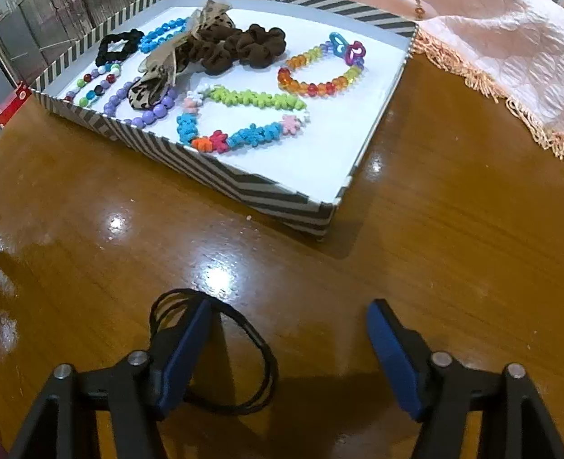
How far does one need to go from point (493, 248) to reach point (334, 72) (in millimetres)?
172

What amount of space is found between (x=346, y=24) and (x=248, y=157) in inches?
7.64

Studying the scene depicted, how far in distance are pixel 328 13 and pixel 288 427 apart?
0.33m

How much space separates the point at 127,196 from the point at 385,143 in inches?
6.54

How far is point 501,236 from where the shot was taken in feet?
0.45

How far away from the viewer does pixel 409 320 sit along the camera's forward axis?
119 mm

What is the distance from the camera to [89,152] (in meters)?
0.17

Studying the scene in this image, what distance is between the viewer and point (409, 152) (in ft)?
0.53

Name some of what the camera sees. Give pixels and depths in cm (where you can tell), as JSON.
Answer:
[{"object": "striped tray", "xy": [281, 192], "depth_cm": 11.0}, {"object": "pink fringed cloth", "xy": [456, 1]}]

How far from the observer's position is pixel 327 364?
0.368 feet

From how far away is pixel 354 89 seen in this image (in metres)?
0.18

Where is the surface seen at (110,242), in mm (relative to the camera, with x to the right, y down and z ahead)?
(-98, 7, 138)

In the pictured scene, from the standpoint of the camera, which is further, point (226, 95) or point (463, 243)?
point (226, 95)

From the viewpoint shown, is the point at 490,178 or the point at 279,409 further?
the point at 490,178

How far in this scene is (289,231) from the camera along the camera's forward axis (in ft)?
0.46

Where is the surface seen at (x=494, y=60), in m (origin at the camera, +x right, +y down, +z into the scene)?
(0.236, -0.189, 0.196)

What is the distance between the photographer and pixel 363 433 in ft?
0.32

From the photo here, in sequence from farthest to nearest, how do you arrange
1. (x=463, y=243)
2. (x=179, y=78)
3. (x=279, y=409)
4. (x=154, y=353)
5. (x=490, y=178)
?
1. (x=179, y=78)
2. (x=490, y=178)
3. (x=463, y=243)
4. (x=279, y=409)
5. (x=154, y=353)
